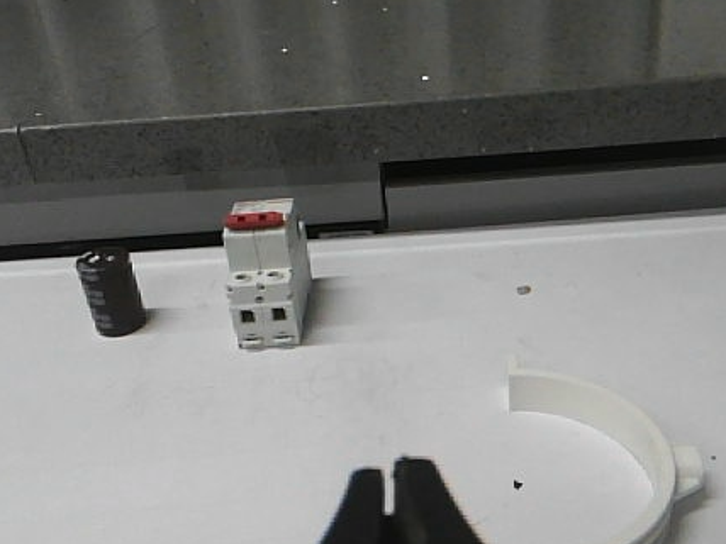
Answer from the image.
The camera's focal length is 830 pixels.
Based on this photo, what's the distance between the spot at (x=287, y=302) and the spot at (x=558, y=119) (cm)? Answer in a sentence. The vector from the spot at (x=287, y=302) to the spot at (x=558, y=119) has a length of 21.0 centimetres.
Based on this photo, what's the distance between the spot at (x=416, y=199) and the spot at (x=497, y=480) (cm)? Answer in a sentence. The vector from the spot at (x=416, y=199) to the spot at (x=497, y=480) has a length of 26.3 centimetres.
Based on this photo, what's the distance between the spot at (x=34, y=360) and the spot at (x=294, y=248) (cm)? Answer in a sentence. The vector from the spot at (x=34, y=360) to the spot at (x=294, y=248) has a length of 16.3 centimetres.
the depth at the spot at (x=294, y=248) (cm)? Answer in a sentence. The spot at (x=294, y=248) has a depth from the camera of 47.4 centimetres.
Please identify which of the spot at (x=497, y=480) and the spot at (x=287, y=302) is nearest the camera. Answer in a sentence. Measured from the camera, the closer of the spot at (x=497, y=480) and the spot at (x=287, y=302) is the spot at (x=497, y=480).
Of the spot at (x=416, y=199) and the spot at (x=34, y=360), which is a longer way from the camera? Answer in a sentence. In this photo, of the spot at (x=416, y=199) and the spot at (x=34, y=360), the more distant one is the spot at (x=416, y=199).
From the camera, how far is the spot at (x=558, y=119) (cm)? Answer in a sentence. The depth of the spot at (x=558, y=119) is 52.4 centimetres.
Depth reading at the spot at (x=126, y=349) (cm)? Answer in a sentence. The camera is separated from the spot at (x=126, y=349) by 48.6 centimetres.
